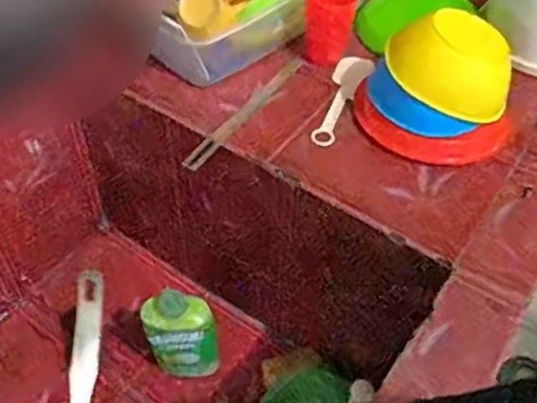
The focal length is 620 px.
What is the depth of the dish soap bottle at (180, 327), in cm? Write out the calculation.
Opposite edges: (176, 289), (176, 377)
Actual size ≈ 12.9 cm
Apparent size = 377 − 289 = 88 px
Distance = focal length × actual size / apparent size = 620 × 12.9 / 88 = 90.9 cm
